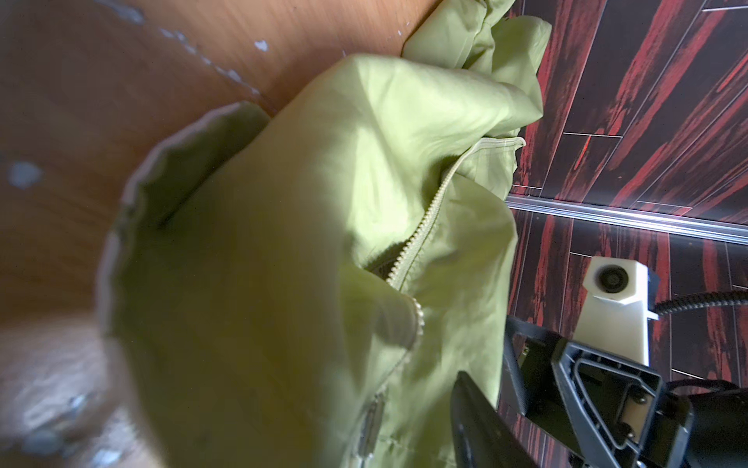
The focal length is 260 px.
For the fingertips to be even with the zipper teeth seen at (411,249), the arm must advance 0.076 m.
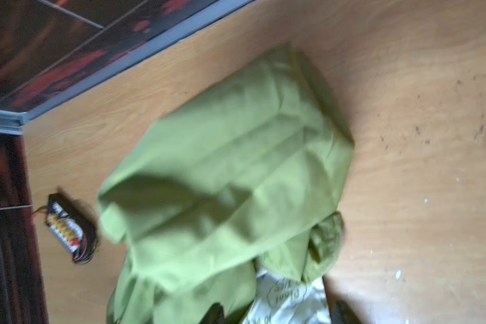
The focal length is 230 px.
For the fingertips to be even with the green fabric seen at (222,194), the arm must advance 0.079 m.
